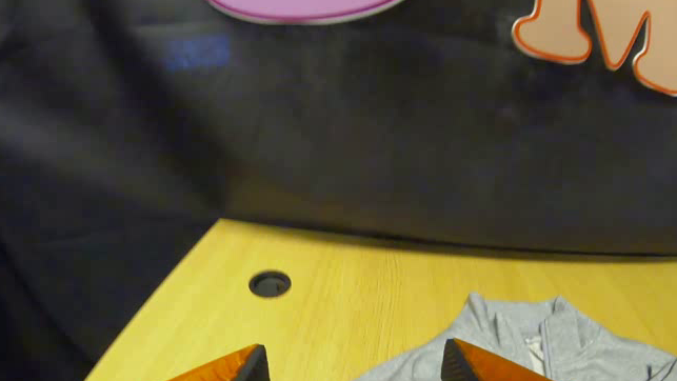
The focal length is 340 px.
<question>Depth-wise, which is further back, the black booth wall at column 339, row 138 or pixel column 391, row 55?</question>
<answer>the black booth wall at column 339, row 138</answer>
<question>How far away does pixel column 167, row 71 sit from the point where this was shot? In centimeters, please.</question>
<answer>33.6 centimeters</answer>
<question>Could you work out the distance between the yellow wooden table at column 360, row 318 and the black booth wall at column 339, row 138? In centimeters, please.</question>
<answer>23.2 centimeters</answer>
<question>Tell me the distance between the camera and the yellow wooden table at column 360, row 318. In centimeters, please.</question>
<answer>35.0 centimeters</answer>
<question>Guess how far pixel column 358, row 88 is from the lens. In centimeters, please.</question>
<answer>34.6 centimeters</answer>
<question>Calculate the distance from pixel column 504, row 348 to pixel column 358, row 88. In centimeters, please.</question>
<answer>33.8 centimeters</answer>
